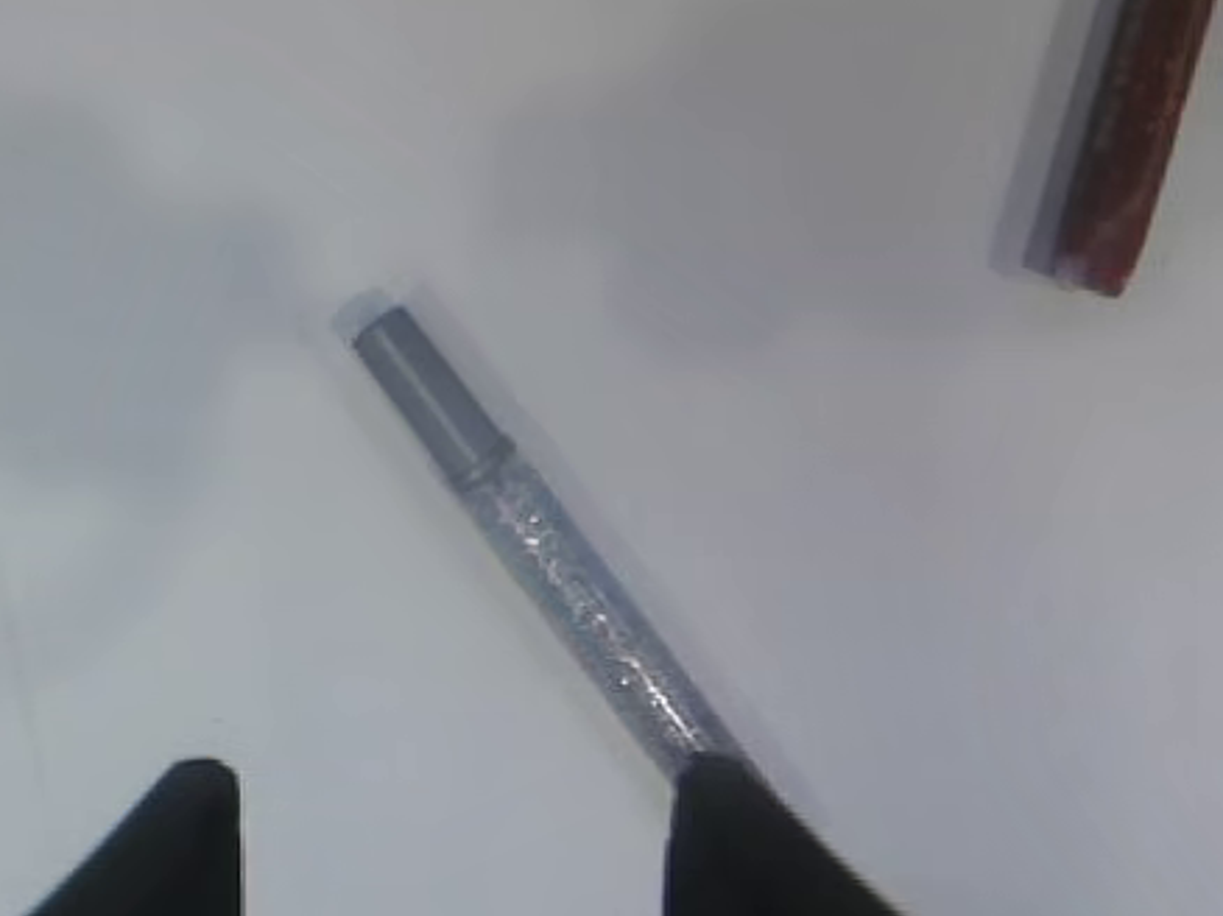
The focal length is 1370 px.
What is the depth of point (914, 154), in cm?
25.1
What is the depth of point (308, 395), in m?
0.242
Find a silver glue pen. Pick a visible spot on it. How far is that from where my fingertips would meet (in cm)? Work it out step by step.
Where the fingertips would meet: pixel (456, 853), depth ≈ 12.0 cm
Silver glue pen: pixel (531, 554), depth ≈ 24.1 cm
Ahead = object depth - fingertip depth = 24.1 - 12.0 = 12.1 cm
Right of the fingertips ≈ 1.5 cm
Down from the fingertips ≈ -2.1 cm
Straight-line distance = √(ahead² + right² + down²) = √(12.1² + 1.5² + (-2.1)²) = 12.4 cm
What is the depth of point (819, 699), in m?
0.262
